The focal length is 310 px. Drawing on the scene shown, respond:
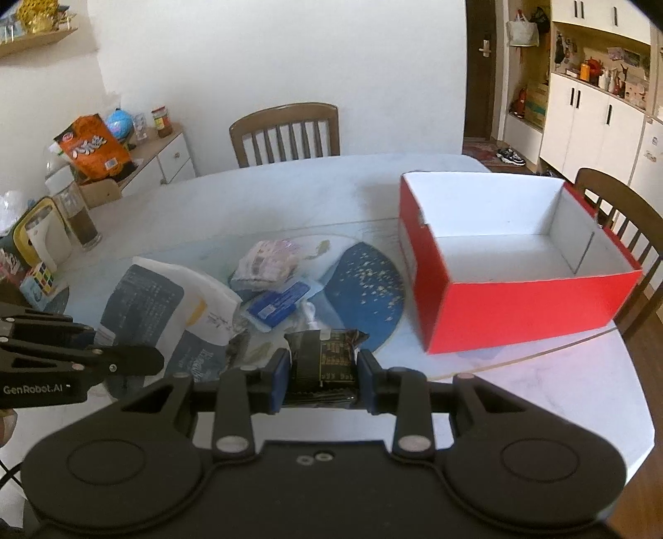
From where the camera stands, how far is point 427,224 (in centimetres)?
29.0

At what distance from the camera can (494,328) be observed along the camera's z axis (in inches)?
10.82

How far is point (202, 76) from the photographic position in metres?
1.016

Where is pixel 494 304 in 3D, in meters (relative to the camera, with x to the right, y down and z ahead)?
(0.152, 0.019, 0.247)

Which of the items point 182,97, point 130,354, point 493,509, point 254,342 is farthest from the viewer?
point 182,97

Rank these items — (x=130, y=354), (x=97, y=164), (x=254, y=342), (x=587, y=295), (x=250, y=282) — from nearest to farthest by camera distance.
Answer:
(x=130, y=354), (x=587, y=295), (x=254, y=342), (x=250, y=282), (x=97, y=164)

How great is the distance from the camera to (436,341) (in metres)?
0.292

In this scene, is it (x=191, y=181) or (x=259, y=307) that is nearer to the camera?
(x=259, y=307)

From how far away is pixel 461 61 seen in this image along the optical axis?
999 millimetres

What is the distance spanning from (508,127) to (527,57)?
0.812 meters

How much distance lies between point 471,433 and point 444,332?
0.789ft

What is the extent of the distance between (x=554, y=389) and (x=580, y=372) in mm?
50

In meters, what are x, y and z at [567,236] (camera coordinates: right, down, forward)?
(0.381, -0.074, 0.371)

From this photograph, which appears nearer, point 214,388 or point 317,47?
point 214,388

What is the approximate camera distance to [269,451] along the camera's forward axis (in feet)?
0.180

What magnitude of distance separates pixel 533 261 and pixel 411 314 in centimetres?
22.8

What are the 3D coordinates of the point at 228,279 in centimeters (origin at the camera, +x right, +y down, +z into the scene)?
(-13.9, -0.6, 43.4)

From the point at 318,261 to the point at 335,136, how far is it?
0.973m

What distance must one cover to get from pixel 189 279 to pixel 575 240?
0.497 meters

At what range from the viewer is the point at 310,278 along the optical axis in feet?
1.361

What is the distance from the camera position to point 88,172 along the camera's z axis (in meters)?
0.709

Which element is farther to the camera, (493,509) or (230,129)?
(230,129)

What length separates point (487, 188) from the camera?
1.270ft
